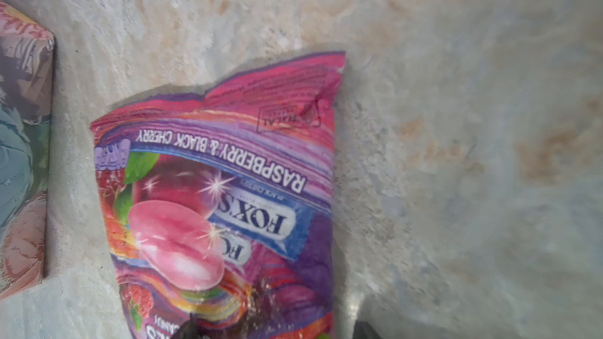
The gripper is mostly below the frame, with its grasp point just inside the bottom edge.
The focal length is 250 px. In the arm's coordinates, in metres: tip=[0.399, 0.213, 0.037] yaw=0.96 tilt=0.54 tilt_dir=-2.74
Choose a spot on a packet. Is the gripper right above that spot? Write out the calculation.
Packet: at (215, 166)
Where the gripper would land: (272, 336)
Gap right in the image ≈ -0.018 m
Gap up in the image ≈ 0.061 m
Image right, in the arm's axes = (cos(yaw), sin(yaw)) = (cos(0.96), sin(0.96)) = (0.574, 0.819)
Image up, in the arm's axes = (-sin(yaw), cos(yaw)) = (-0.819, 0.574)
Move = gap right · image right + gap up · image up = -0.018 · (0.574, 0.819) + 0.061 · (-0.819, 0.574) = (-0.060, 0.020) m
Goal = tip + move = (0.399, 0.213) + (-0.060, 0.020) = (0.339, 0.233) m
Distance to move = √((-0.060)² + 0.020²) = 0.063 m
Lined up (within 0.02 m)? 0.063 ≥ 0.02, so no
